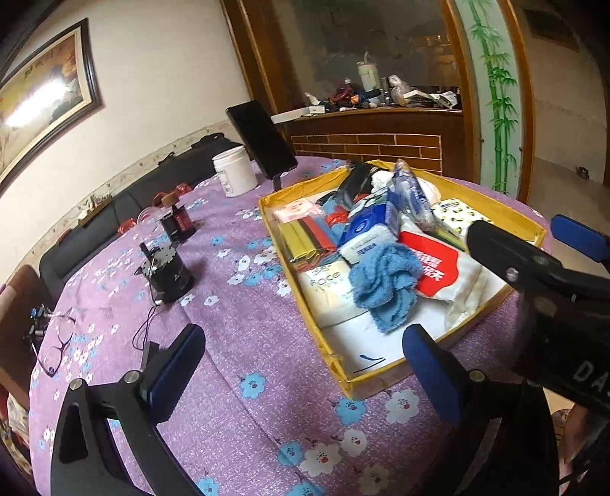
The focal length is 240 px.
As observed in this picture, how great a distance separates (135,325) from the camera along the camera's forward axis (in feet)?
0.821

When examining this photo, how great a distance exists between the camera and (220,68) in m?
1.407

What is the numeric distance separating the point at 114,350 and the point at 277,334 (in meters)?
0.239

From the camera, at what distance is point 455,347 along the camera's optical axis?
0.137 m

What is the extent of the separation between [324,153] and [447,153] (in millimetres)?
697

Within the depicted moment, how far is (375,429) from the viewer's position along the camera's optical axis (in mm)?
111

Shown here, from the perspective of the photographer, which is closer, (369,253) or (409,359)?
(409,359)

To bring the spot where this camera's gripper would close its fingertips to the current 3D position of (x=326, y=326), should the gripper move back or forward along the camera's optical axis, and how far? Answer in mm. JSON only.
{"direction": "forward", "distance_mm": 55}

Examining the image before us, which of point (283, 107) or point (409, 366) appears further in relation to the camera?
point (283, 107)

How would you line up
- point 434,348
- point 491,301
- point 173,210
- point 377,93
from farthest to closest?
1. point 377,93
2. point 173,210
3. point 491,301
4. point 434,348

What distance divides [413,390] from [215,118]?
6.748 ft

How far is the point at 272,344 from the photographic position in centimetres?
19.2

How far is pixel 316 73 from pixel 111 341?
1642 mm

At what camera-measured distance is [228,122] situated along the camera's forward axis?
164.7cm

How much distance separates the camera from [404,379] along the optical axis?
0.436ft

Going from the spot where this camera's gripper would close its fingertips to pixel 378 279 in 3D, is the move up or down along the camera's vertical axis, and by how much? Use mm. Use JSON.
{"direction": "up", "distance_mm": 20}

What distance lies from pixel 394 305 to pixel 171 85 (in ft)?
6.714

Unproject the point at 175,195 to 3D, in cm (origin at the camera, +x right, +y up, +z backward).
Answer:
(-24.6, 11.8, -39.0)

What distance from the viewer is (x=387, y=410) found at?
0.390 feet

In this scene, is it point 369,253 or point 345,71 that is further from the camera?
point 345,71

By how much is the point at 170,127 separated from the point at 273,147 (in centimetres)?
159.6

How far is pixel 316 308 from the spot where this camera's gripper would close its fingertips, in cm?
5.3

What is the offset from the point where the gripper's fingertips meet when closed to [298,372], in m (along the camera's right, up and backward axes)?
(-0.004, -0.054, -0.034)

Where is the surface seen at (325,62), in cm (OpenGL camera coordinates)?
(13.1, 118.7, -105.8)

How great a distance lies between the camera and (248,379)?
0.167 m

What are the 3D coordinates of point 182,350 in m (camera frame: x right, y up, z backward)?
(-0.049, -0.037, -0.079)

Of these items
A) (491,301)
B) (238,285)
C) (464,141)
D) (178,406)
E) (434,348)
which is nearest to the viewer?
(434,348)
